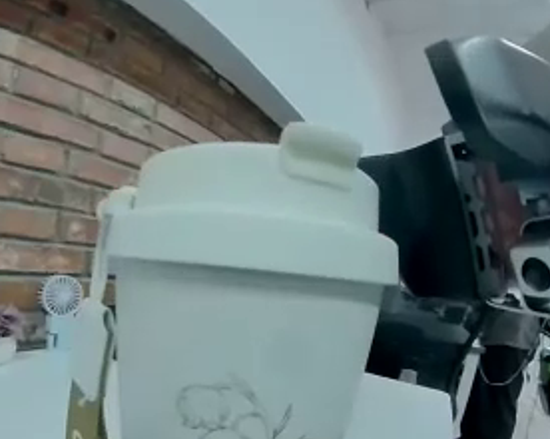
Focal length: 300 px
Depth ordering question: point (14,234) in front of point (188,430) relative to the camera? no
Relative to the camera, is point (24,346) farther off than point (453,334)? no
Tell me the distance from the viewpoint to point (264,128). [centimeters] It's 104.6 cm away.
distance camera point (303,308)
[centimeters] 5.5 cm from the camera.
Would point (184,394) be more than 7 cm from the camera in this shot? no
